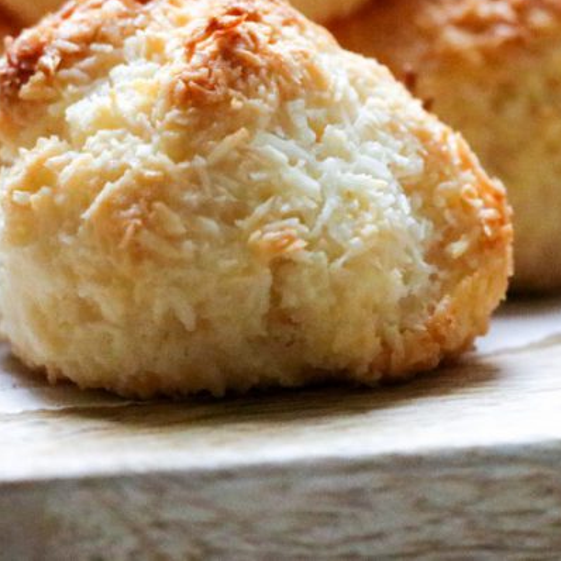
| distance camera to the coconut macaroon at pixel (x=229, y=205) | 22 centimeters |
